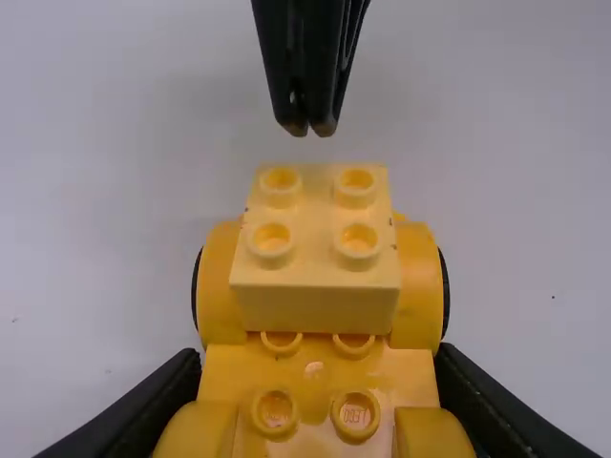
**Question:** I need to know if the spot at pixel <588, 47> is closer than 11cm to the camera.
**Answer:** no

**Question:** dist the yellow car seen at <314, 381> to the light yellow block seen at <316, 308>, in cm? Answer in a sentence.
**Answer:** The straight-line distance between the yellow car seen at <314, 381> and the light yellow block seen at <316, 308> is 1.6cm.

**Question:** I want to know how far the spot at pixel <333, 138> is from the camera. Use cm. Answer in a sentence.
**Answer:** The spot at pixel <333, 138> sits 15.4cm from the camera.

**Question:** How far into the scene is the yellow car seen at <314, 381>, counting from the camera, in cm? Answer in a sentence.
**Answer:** Along the camera's viewing axis, the yellow car seen at <314, 381> is 7.7cm out.

